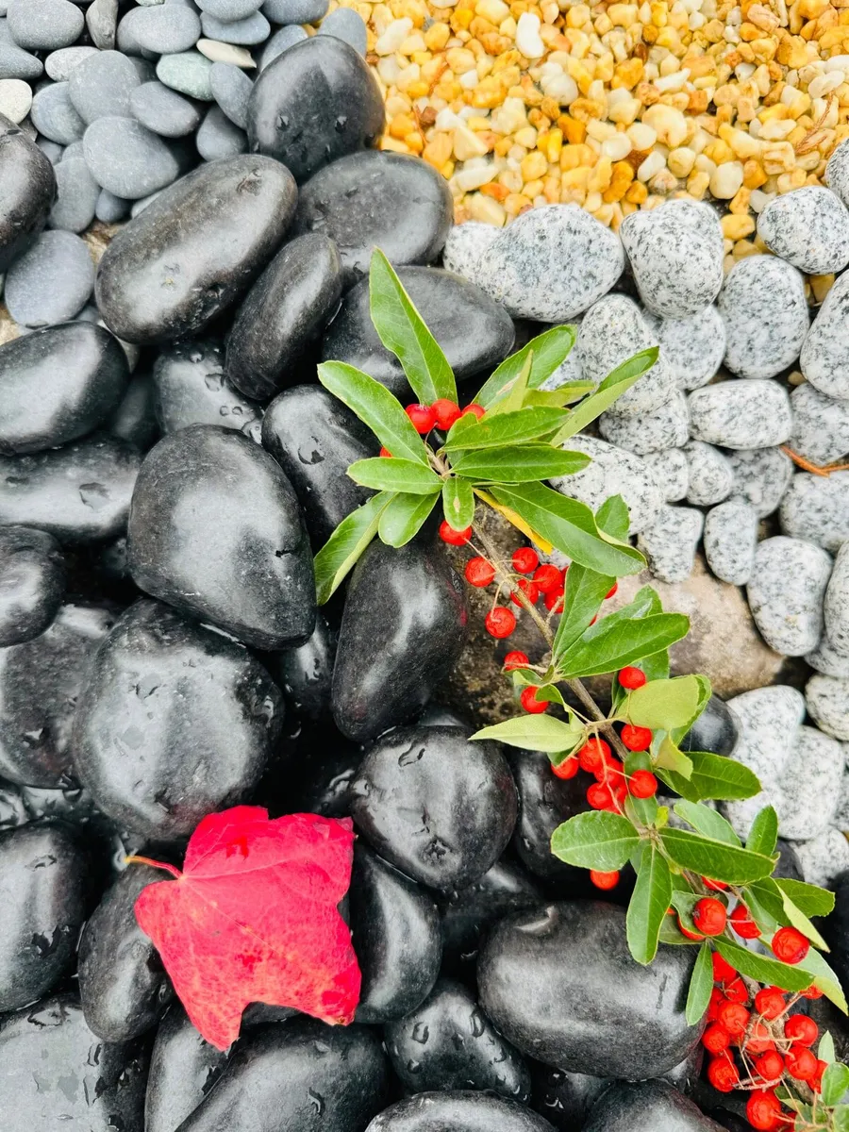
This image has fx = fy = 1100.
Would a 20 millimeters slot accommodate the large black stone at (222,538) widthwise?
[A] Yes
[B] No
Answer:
[B]
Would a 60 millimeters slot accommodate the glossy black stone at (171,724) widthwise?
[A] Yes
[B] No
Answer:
[A]
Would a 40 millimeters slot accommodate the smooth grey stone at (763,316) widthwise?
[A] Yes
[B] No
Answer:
[A]
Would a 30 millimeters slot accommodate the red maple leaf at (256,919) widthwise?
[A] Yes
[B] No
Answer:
[B]
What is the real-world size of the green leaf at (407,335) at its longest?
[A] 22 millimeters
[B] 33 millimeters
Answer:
[B]
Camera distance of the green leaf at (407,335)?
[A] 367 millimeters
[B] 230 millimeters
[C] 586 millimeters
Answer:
[B]
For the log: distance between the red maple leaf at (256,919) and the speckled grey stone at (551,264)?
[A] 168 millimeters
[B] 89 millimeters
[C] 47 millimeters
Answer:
[A]
